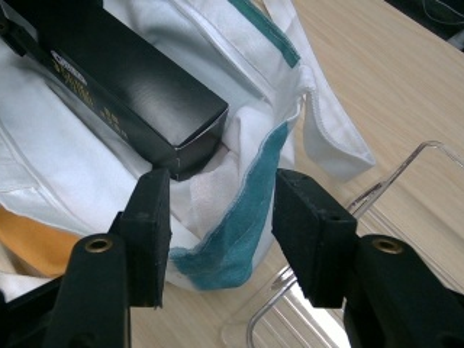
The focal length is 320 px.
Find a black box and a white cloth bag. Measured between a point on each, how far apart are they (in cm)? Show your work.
Black box: pixel (160, 109), depth: about 19.4 cm
White cloth bag: pixel (54, 170), depth: about 20.3 cm
Difference across the image: about 7.9 cm
Depth difference = 20.3 - 19.4 = 0.9 cm
Straight-line distance = sqrt(difference across the image^2 + depth difference^2) = sqrt(7.9^2 + 0.9^2) = 8.0 cm
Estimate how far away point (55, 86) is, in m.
0.250
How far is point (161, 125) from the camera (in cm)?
18.9
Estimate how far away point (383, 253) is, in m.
0.066
